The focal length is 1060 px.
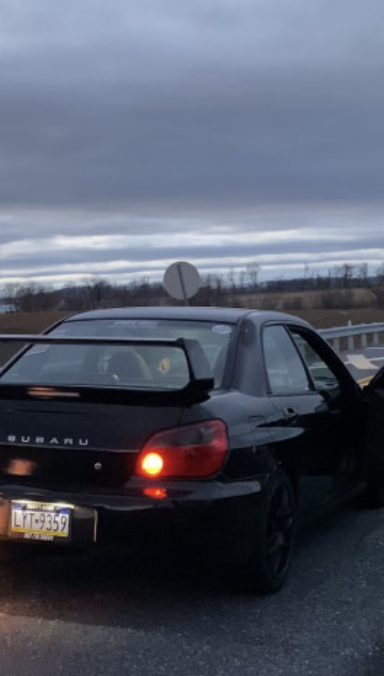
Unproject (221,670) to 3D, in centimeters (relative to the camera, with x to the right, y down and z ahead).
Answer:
(13, 139, 436)

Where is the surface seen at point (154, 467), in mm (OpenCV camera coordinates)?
(-173, 609, 4944)

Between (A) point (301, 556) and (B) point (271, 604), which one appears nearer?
(B) point (271, 604)

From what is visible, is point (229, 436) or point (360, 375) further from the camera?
point (360, 375)

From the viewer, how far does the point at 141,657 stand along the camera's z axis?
4.51 m

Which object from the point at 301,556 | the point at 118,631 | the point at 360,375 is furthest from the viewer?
the point at 360,375

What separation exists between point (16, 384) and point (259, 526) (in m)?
1.40

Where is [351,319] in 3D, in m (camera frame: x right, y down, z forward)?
(7.31, -0.81, 49.74)

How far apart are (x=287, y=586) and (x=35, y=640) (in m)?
1.56

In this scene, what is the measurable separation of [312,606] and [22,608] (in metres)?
1.45

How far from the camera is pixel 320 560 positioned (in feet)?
20.7

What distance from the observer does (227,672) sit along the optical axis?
4.34m

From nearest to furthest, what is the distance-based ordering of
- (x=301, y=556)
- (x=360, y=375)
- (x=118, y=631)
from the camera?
1. (x=118, y=631)
2. (x=301, y=556)
3. (x=360, y=375)

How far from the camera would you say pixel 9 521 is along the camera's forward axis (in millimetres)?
5080

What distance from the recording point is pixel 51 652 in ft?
14.9

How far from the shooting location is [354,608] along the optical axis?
5.28 m

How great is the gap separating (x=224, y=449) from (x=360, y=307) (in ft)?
241

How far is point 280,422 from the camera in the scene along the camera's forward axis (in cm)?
574

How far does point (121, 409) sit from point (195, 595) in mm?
1161

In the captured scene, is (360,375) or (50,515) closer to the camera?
(50,515)

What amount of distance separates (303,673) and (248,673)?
23 cm

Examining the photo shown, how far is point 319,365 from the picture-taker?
6983 millimetres

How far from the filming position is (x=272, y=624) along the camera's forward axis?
5.01 metres
